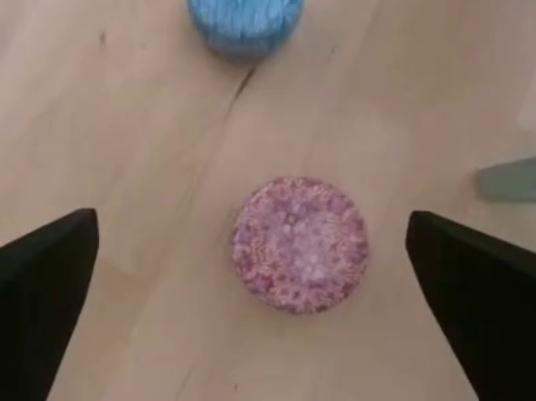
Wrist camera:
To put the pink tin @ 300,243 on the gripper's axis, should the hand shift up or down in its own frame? down
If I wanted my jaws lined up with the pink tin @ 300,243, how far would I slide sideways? right: 1.0 inches
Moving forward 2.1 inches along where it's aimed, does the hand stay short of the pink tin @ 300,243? yes
